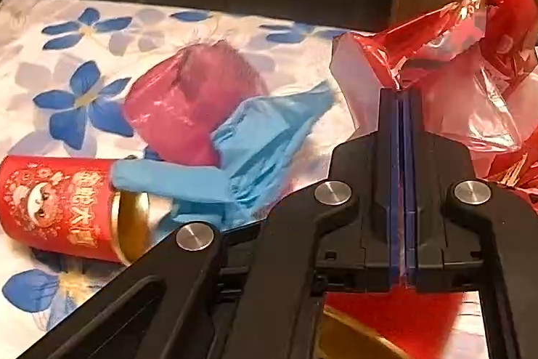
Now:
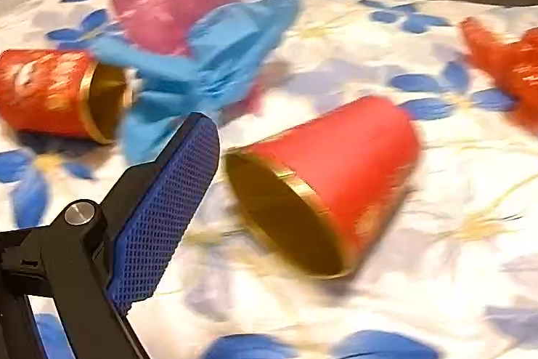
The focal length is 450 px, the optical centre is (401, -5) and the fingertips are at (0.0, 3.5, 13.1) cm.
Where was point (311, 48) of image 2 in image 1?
[334, 121]
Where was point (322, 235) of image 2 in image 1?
out of view
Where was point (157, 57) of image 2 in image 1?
[184, 170]
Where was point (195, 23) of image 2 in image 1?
[220, 125]
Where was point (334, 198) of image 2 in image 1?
[422, 349]
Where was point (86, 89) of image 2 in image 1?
[114, 225]
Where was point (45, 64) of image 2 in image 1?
[58, 188]
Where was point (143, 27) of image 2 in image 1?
[162, 133]
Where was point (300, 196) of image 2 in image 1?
[387, 352]
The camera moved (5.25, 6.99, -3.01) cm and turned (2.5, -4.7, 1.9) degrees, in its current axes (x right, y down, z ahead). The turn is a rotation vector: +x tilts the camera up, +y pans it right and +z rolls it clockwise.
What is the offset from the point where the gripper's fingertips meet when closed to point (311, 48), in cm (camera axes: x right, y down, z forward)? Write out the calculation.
Match in image 1: (334, 121)
Lens distortion: small
With the camera's turn undone = (334, 121) rotated by (-2.5, 4.7, -1.9) degrees = (375, 143)
Parallax in y = 143 - 48 = 95 px
Pixels from centre = 143 - (-5) = 148 px
Depth = (focal length · move down - pixels from centre · move ahead) / parallax = (450 · 6.99 - 148 · (-3.01)) / 95 = (3145.5 - (-445.48)) / 95 = 3590.98 / 95 = 37.8 cm
Right of the camera = (x - centre x) · depth / focal length = (311 - 401) · 37.8 / 450 = -7.6 cm
Down from the camera = (y - centre y) · depth / focal length = (48 - (-5)) · 37.8 / 450 = 4.5 cm
Offset = (right, down, depth) - fingertips = (-7.6, 4.5, 37.8) - (0.0, 3.5, 13.1) = (-7.6, 1.0, 24.7) cm
Between the fingers? no
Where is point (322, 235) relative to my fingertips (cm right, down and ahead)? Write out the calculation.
Match in image 1: out of view, so can't triangulate
Estimated depth ≈ 19.5 cm
Right of the camera ≈ -3.9 cm
Down from the camera ≈ 11.7 cm
Offset = (right, down, depth) - fingertips = (-3.9, 11.7, 19.5) - (0.0, 3.5, 13.1) = (-3.9, 8.2, 6.4) cm
Between the fingers? no
